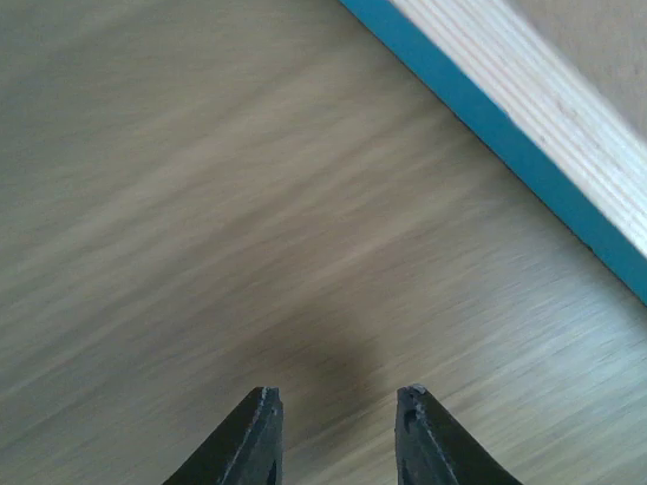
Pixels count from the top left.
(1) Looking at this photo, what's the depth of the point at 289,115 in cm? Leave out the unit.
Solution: 10.1
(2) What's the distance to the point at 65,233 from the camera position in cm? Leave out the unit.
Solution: 10.6
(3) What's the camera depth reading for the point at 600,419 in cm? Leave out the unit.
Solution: 10.5
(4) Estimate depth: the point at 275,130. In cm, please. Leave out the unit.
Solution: 10.2
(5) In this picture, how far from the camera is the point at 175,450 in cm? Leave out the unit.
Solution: 11.0
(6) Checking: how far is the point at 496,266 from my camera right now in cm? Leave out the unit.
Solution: 10.3
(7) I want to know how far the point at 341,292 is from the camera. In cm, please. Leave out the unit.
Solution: 10.5
